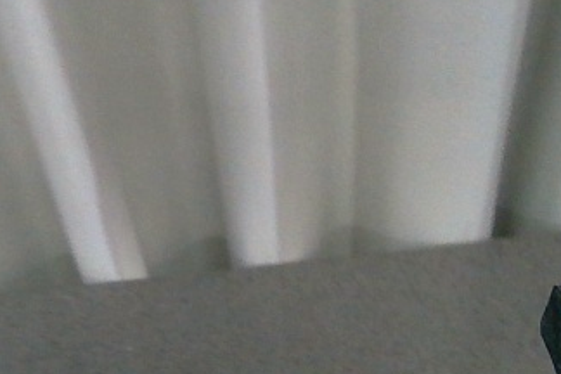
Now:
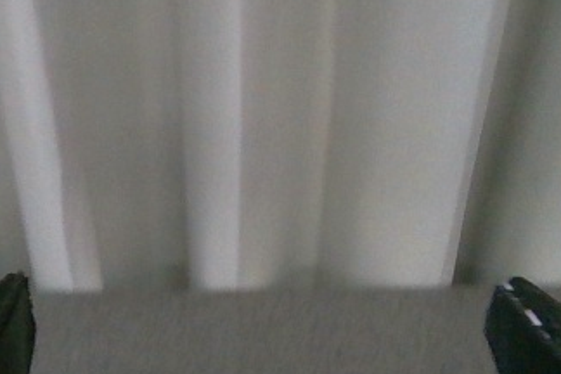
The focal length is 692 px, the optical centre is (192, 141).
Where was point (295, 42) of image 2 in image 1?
[316, 20]
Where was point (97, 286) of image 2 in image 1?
[141, 272]
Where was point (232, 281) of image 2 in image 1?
[273, 253]
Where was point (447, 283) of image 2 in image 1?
[487, 236]
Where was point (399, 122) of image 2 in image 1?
[428, 88]
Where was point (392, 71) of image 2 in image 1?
[418, 39]
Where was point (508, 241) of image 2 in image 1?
[545, 188]
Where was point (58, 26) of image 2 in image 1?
[74, 36]
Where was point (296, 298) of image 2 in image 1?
[338, 266]
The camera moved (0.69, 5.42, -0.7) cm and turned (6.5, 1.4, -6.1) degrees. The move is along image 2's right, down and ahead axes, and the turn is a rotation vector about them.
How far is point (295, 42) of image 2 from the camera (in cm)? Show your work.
In image 1: (316, 20)
Lens distortion: small
Without the rotation = (316, 20) rotated by (-6.5, -1.4, 6.1) degrees = (305, 113)
Disparity in y = 113 - 42 = 71 px
Pixels from centre = 113 - 141 = -28 px
Depth = (focal length · move down - pixels from centre · move ahead) / disparity = (692 · 5.42 - (-28) · (-0.7)) / 71 = (3750.64 - 19.6) / 71 = 3731.04 / 71 = 52.5 cm
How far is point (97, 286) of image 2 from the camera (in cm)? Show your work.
In image 1: (141, 272)
Lens distortion: small
Without the rotation = (141, 272) rotated by (-6.5, -1.4, 6.1) degrees = (104, 348)
Disparity in y = 348 - 286 = 62 px
Pixels from centre = 348 - 141 = 207 px
Depth = (focal length · move down - pixels from centre · move ahead) / disparity = (692 · 5.42 - 207 · (-0.7)) / 62 = (3750.64 - (-144.9)) / 62 = 3895.54 / 62 = 62.8 cm
